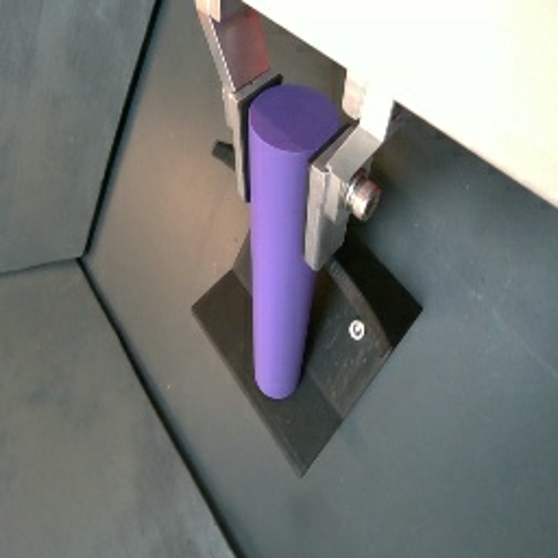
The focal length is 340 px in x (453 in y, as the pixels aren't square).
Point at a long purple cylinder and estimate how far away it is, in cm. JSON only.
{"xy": [288, 125], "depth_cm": 11.8}
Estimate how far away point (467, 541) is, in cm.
20.1
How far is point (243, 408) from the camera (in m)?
0.287
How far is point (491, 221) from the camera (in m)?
0.181
